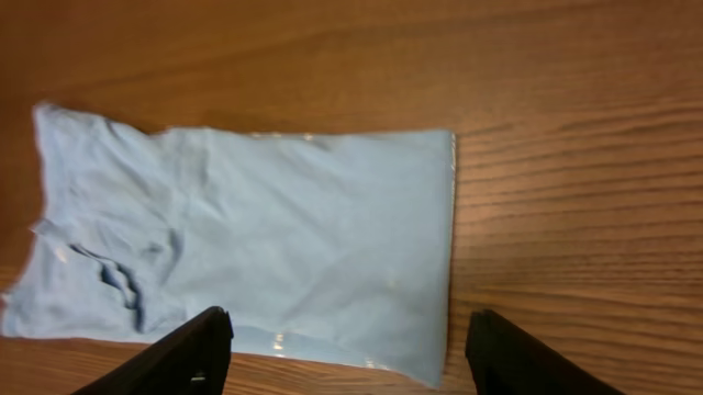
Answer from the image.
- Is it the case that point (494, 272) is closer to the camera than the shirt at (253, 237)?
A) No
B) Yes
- B
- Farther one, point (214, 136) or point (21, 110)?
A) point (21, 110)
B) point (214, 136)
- A
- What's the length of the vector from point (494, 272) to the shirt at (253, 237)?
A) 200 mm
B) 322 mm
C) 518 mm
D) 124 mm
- A
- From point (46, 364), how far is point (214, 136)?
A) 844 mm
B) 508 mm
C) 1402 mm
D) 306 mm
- D
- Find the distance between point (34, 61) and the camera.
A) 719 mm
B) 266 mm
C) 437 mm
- C
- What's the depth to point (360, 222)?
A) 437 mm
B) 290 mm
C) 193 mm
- B
